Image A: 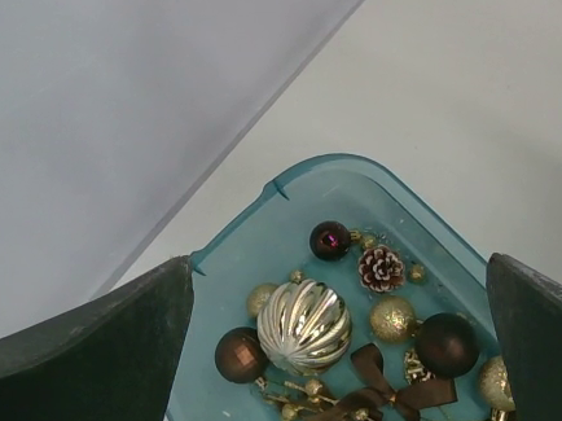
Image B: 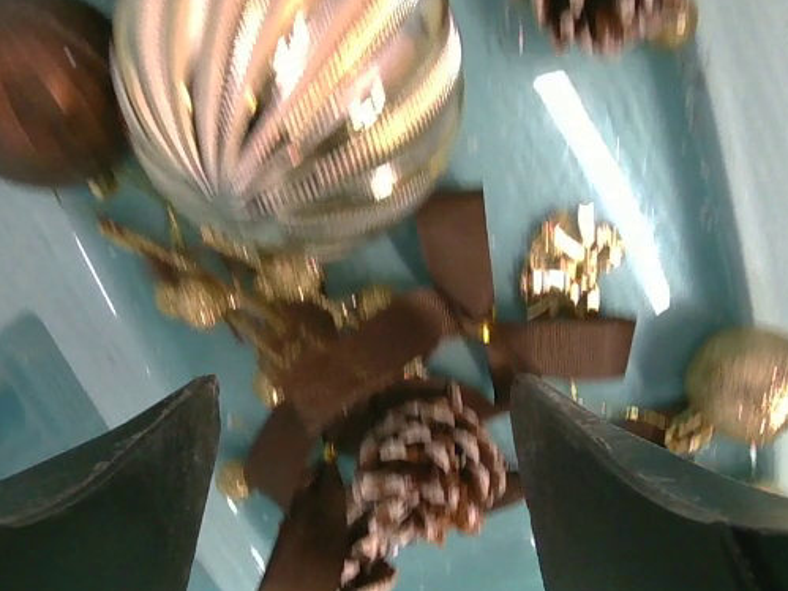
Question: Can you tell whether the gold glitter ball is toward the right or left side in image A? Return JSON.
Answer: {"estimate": "right"}

